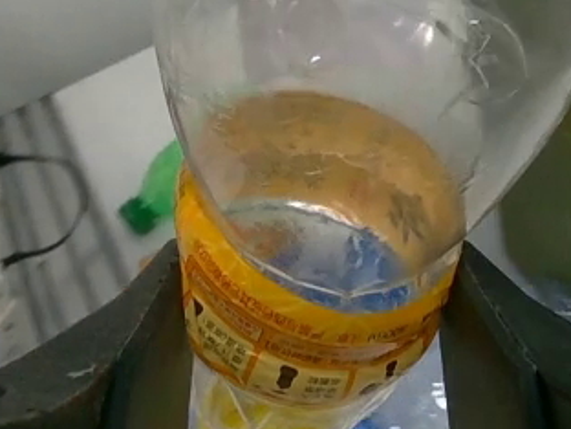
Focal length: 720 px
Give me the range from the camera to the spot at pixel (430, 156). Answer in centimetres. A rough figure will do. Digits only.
11
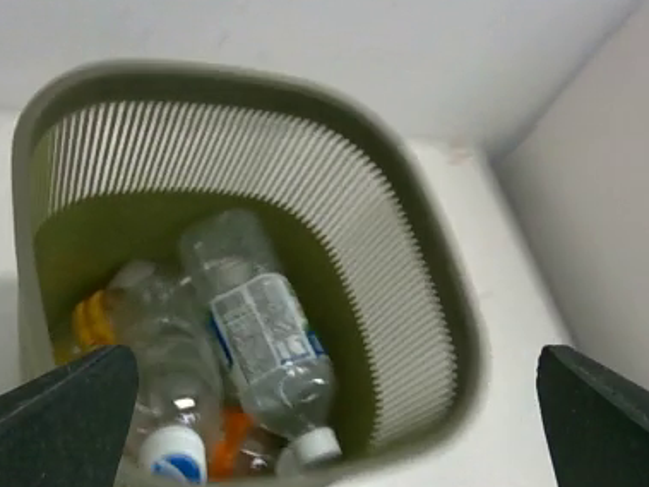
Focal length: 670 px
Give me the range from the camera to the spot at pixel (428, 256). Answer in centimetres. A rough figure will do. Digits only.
43
